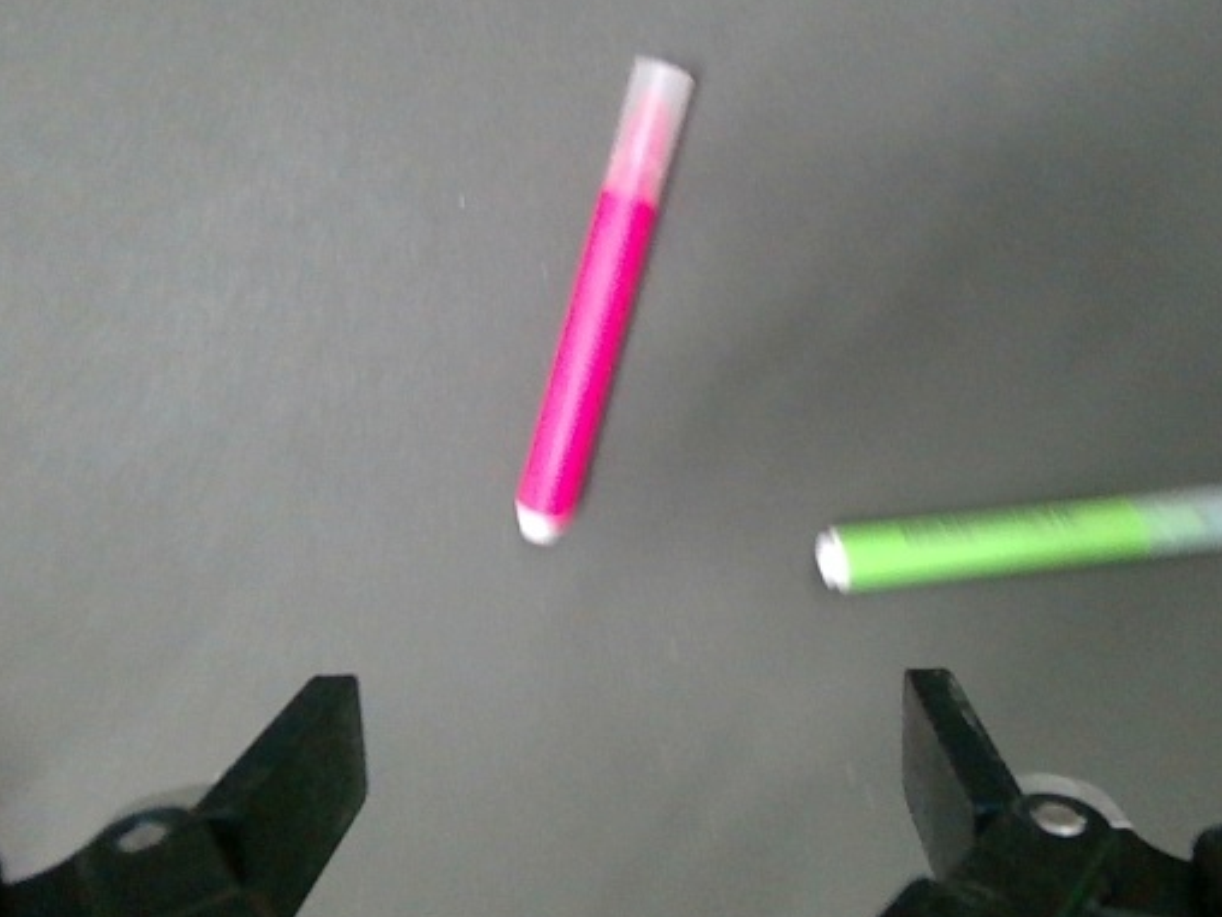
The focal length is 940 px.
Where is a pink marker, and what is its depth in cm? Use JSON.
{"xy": [588, 335], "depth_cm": 26.3}
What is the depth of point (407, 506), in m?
0.274
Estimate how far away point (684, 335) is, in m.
0.273
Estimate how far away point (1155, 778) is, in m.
0.318
